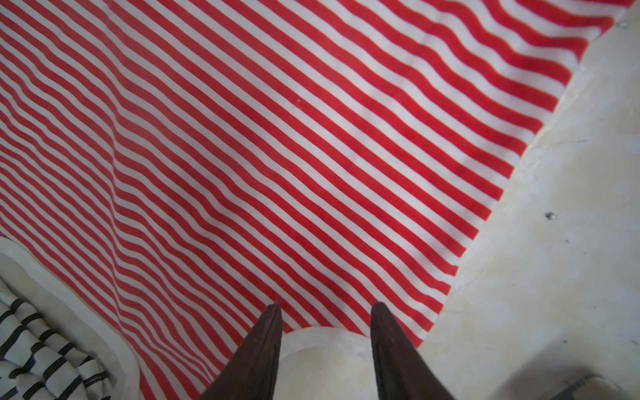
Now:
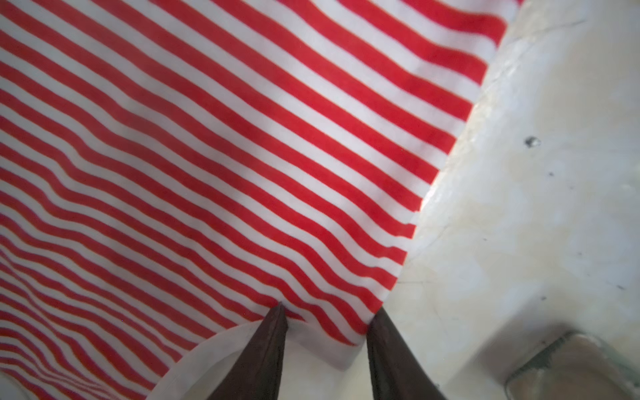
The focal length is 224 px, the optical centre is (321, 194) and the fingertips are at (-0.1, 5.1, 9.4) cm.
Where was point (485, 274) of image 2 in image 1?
[513, 313]
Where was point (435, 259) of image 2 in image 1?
[472, 295]
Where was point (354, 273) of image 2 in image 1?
[411, 298]
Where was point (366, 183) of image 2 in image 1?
[424, 233]
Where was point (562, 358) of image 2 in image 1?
[582, 397]
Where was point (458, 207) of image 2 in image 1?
[492, 257]
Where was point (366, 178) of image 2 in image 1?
[424, 229]
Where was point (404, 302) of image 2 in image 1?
[445, 327]
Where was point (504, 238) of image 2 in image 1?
[530, 286]
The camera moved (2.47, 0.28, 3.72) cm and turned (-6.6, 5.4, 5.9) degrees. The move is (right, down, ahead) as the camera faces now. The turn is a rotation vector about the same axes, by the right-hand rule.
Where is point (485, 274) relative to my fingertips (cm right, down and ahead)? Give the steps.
In image 1: (513, 313)
Lens distortion: small, but non-square pixels can throw off triangulation
Estimated depth ≈ 8.7 cm
Right of the camera ≈ 6.4 cm
Down from the camera ≈ 2.9 cm
Offset = (right, down, depth) - fingertips = (6.4, 2.9, 8.7) - (-0.1, 5.1, 9.4) = (6.5, -2.2, -0.7) cm
Between the fingers? no
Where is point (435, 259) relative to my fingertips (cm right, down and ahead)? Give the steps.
In image 1: (472, 295)
Lens distortion: small, but non-square pixels can throw off triangulation
Estimated depth ≈ 8.7 cm
Right of the camera = (x - centre x) * depth / focal length = (435 - 321) * 8.7 / 224 = 4.4 cm
Down from the camera = (y - centre y) * depth / focal length = (259 - 194) * 8.7 / 224 = 2.5 cm
Offset = (right, down, depth) - fingertips = (4.4, 2.5, 8.7) - (-0.1, 5.1, 9.4) = (4.5, -2.6, -0.7) cm
Between the fingers? no
